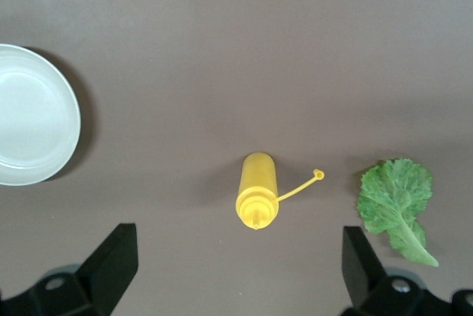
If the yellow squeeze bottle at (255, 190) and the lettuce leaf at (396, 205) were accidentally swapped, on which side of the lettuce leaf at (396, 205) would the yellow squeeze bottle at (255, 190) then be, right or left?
Right

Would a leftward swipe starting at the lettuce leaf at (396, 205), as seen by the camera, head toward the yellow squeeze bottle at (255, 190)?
Yes

